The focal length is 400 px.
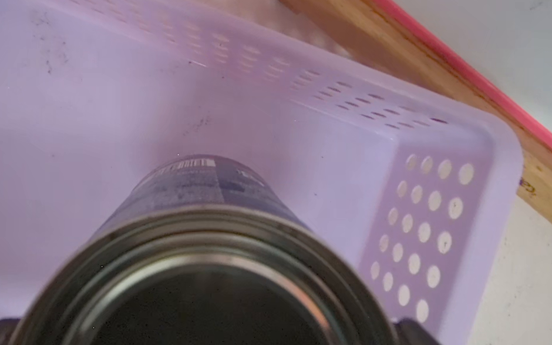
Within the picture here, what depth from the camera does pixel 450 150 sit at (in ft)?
0.680

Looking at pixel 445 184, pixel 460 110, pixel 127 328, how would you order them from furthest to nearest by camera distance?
pixel 445 184 > pixel 460 110 > pixel 127 328

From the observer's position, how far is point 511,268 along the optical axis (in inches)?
10.97

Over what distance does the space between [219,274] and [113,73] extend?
0.609ft

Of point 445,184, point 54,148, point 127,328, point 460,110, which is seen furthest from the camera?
point 54,148

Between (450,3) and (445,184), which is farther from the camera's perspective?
(445,184)

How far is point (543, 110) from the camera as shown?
20.3cm

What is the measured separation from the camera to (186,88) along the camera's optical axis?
0.237m

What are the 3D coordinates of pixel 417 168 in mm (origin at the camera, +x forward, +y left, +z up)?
(230, -74, 4)

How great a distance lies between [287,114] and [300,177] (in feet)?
0.124

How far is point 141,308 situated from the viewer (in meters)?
0.083

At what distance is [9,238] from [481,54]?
10.97 inches

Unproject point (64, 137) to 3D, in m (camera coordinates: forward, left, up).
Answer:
(0.229, 0.133, 0.020)

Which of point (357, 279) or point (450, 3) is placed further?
point (450, 3)

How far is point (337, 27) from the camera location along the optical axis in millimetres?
198

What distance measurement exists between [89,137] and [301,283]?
0.191 m

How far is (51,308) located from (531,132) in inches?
8.40

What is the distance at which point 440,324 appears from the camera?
0.181m

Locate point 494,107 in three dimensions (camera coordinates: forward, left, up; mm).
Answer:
(205, -102, 31)

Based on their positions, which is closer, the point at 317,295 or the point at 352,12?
the point at 317,295

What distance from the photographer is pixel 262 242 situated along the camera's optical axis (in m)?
0.087

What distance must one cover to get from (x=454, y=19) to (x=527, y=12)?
2.6 cm

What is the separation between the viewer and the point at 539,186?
21.2 cm
